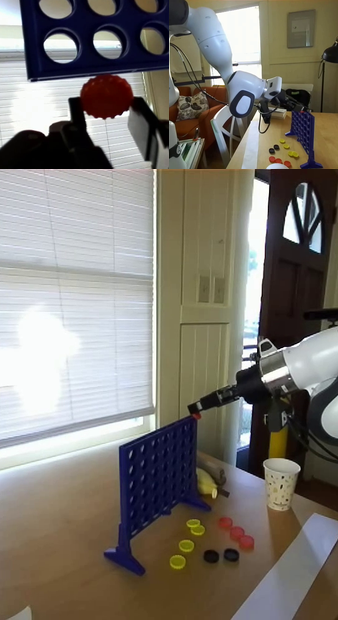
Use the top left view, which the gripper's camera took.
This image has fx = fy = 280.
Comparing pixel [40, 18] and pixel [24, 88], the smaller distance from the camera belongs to pixel [40, 18].
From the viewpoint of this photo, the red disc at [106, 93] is 157mm away.
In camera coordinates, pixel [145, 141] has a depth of 143mm.
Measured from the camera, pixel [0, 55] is 755mm away.
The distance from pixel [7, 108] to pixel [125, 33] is 597mm.
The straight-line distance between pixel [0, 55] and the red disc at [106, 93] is 654mm.
